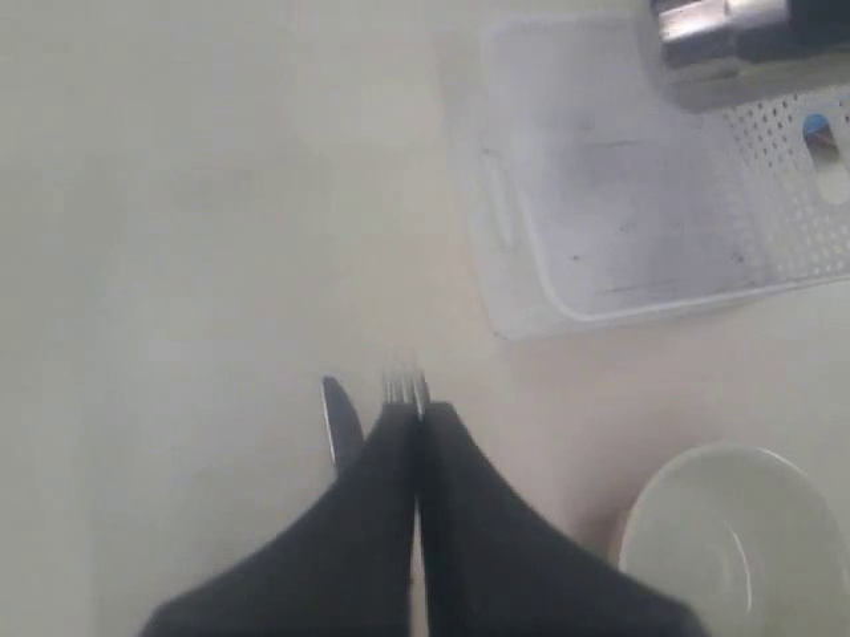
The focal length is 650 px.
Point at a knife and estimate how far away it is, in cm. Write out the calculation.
Location: (340, 414)
Edge pixels: (326, 427), (359, 421)
Size in the image = sqrt((359 - 326)^2 + (427 - 421)^2) = 34 px
Actual size ≈ 1.6 cm
Distance from the camera = focal length * actual size / size in the image = 650 * 1.6 / 34 = 30.6 cm
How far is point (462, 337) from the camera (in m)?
0.356
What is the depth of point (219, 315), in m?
0.325
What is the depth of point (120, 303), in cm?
31.5
